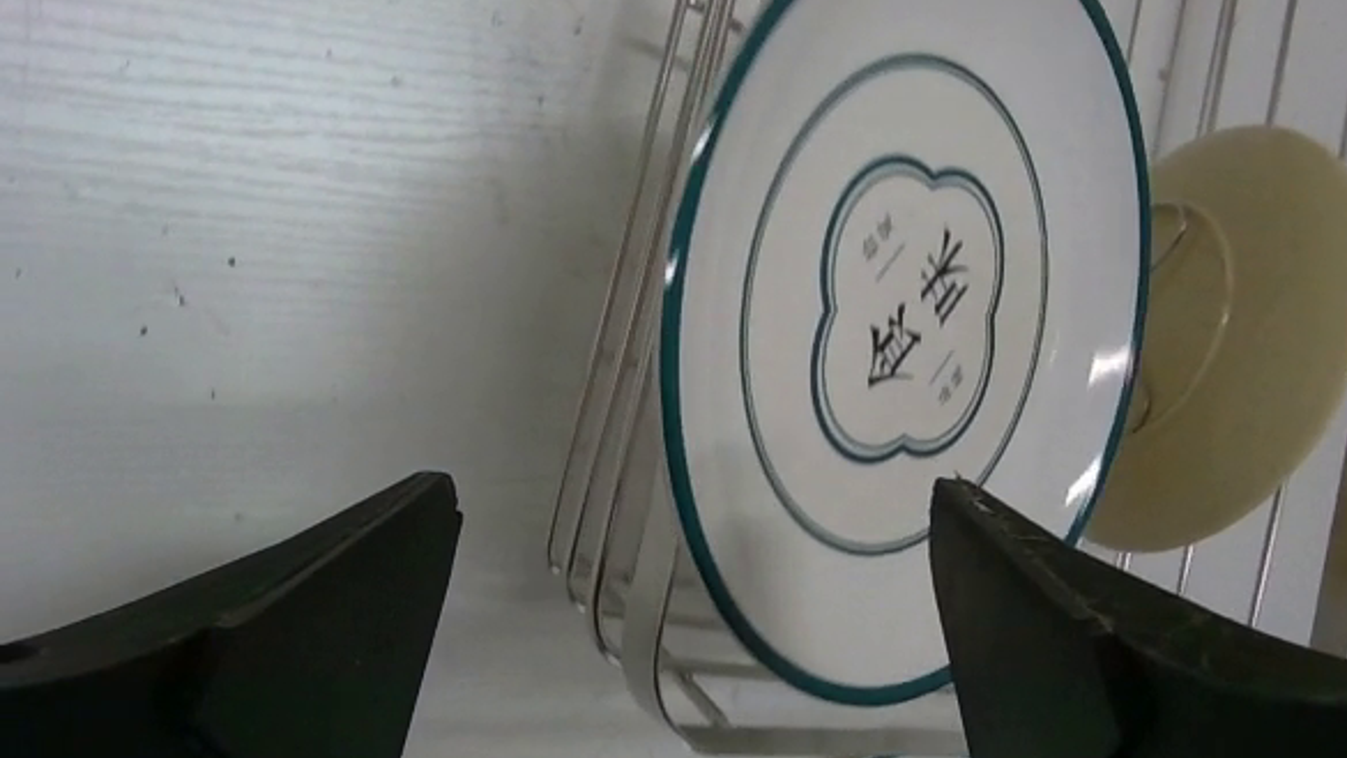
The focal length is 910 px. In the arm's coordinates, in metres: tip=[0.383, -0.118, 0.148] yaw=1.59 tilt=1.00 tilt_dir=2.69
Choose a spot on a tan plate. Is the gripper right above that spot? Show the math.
Tan plate: at (1260, 231)
Where the gripper would land: (653, 490)
Gap right in the picture ≈ 0.210 m
Gap up in the picture ≈ 0.062 m
Picture right, in the arm's axes = (cos(yaw), sin(yaw)) = (cos(1.59), sin(1.59)) = (-0.019, 1.000)
Picture up, in the arm's axes = (-sin(yaw), cos(yaw)) = (-1.000, -0.019)
Move = gap right × picture right + gap up × picture up = 0.210 × (-0.019, 1.000) + 0.062 × (-1.000, -0.019) = (-0.066, 0.209) m
Target = tip + move = (0.383, -0.118) + (-0.066, 0.209) = (0.317, 0.091) m
Length of the move = √((-0.066)² + 0.209²) = 0.219 m
Lined up (within 0.02 m)? 0.219 ≥ 0.02, so no
